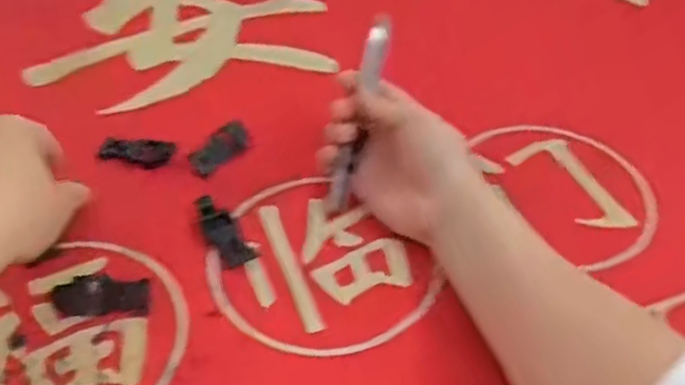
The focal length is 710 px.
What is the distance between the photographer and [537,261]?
36.5cm

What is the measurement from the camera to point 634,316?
0.33m

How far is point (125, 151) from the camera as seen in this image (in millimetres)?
475

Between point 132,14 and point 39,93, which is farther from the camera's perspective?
point 132,14

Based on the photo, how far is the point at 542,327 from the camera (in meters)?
0.35

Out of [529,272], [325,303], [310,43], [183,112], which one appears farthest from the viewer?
[310,43]

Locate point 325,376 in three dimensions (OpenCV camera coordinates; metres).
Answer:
(-0.009, 0.098, 0.376)

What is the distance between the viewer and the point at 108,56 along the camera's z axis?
0.57 metres

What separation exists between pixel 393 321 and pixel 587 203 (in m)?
0.16

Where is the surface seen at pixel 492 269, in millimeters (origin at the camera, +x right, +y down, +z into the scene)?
(80, 41, 376)

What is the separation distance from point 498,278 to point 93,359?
8.53 inches

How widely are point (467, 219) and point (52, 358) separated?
0.23 m

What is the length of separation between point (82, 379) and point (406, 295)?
0.588 feet

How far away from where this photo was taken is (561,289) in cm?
35.2

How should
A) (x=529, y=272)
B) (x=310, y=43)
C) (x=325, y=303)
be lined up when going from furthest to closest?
1. (x=310, y=43)
2. (x=325, y=303)
3. (x=529, y=272)

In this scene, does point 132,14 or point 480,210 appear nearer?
point 480,210

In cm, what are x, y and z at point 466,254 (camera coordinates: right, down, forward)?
(6.8, 3.4, 38.8)

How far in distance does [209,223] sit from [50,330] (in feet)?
0.35

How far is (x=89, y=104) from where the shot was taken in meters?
0.53

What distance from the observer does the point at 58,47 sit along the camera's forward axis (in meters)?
0.58

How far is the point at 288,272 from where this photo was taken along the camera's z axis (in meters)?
0.42

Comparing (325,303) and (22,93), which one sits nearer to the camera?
(325,303)

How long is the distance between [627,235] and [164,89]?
1.139ft
